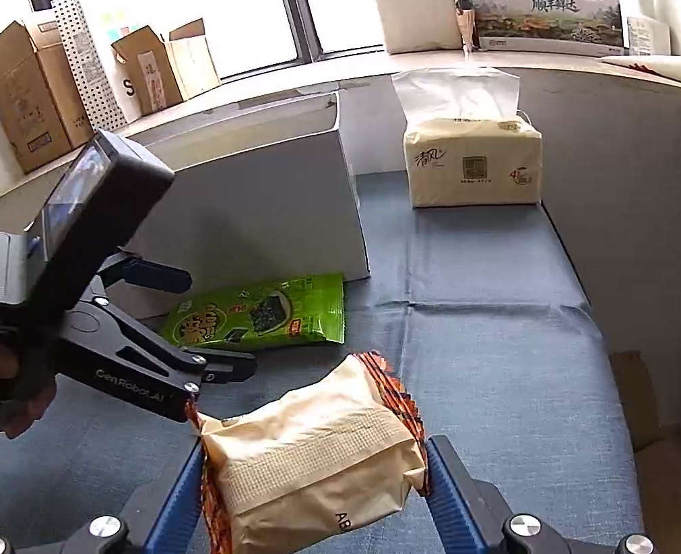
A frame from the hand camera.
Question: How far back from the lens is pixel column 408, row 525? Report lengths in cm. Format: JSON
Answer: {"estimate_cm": 15.8}

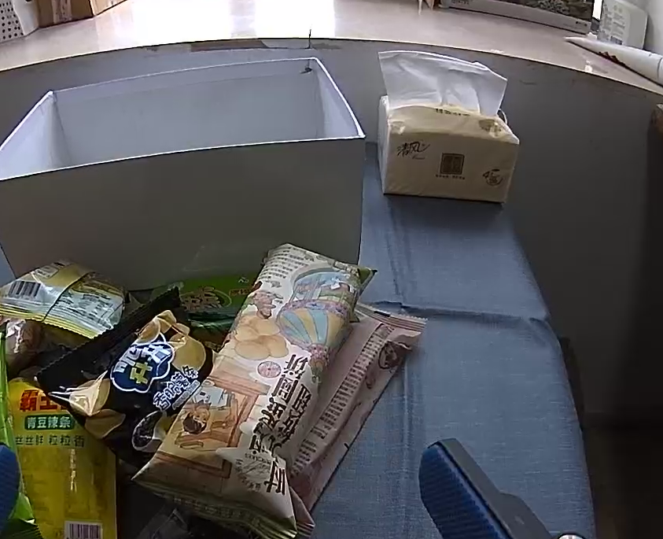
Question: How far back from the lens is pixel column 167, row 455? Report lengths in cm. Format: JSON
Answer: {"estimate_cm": 19.7}

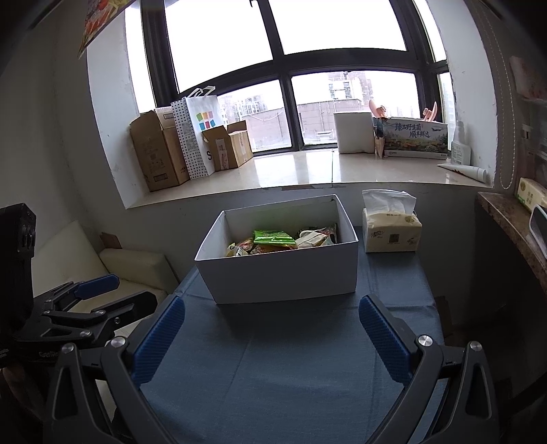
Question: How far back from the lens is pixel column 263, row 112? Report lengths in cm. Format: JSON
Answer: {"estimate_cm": 98.8}

